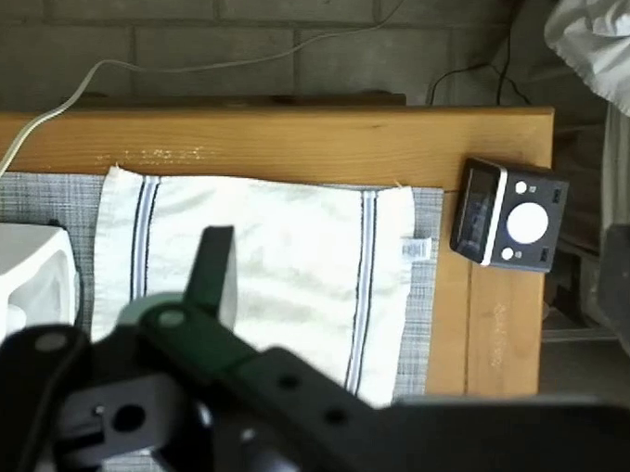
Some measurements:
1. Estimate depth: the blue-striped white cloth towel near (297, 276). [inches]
The camera is 27.4 inches from the blue-striped white cloth towel near (297, 276).
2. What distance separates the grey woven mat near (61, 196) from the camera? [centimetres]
Its depth is about 66.8 centimetres.
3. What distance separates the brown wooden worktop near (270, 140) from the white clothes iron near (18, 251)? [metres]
They're about 0.253 metres apart.
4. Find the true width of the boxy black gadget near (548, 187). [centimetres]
10.0 centimetres wide.
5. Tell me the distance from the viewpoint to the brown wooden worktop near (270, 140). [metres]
0.674 metres.
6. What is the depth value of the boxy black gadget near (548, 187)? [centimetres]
About 64.3 centimetres from the camera.
